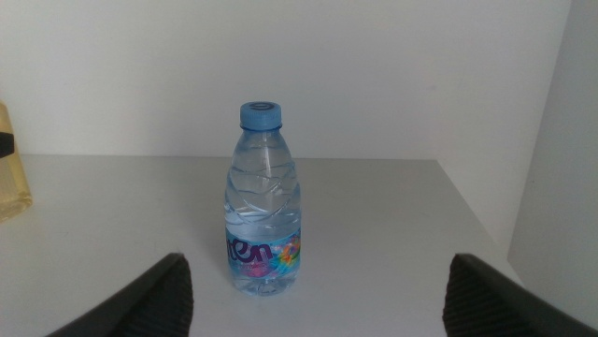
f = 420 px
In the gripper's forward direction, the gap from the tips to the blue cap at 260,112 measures 212 millimetres.
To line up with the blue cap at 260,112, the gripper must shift left.
